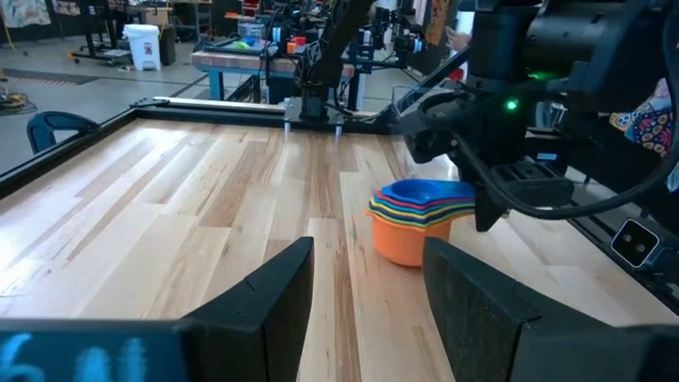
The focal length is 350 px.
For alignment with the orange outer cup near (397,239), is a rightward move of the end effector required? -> yes
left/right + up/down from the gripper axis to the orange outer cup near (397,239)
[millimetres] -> 45mm right and 105mm down.
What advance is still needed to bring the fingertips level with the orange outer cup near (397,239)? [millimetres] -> 211mm forward.
